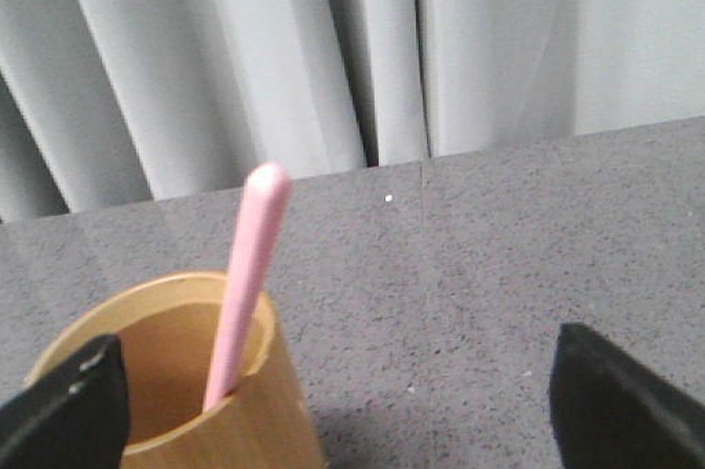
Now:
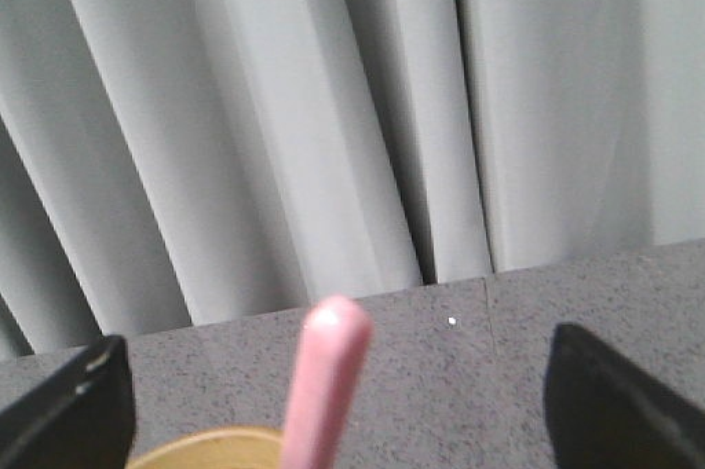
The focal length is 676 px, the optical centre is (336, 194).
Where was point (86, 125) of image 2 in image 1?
[44, 6]
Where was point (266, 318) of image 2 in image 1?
[222, 194]
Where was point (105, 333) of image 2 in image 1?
[71, 207]
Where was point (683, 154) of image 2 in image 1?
[604, 53]
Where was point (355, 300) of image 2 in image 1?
[304, 180]
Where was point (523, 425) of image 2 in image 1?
[439, 283]
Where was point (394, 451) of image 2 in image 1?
[330, 304]
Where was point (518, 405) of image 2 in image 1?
[436, 267]
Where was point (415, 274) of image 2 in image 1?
[359, 157]
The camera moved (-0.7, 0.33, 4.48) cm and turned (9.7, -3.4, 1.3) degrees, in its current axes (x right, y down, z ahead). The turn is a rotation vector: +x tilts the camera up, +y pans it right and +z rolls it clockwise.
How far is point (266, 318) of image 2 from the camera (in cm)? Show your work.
Match in image 1: (222, 194)
Lens distortion: small
Corrected for the turn = (222, 194) rotated by (-9.7, 3.4, -1.3) degrees = (263, 311)
Parallax in y = 311 − 318 = -7 px, too small to triangulate
Estimated depth ≈ 52.0 cm
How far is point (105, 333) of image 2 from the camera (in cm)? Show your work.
Match in image 1: (71, 207)
Lens distortion: small
Corrected for the turn = (71, 207) rotated by (-9.7, 3.4, -1.3) degrees = (114, 327)
Parallax in x = 114 − 105 = 9 px, too small to triangulate
Estimated depth ≈ 57.4 cm
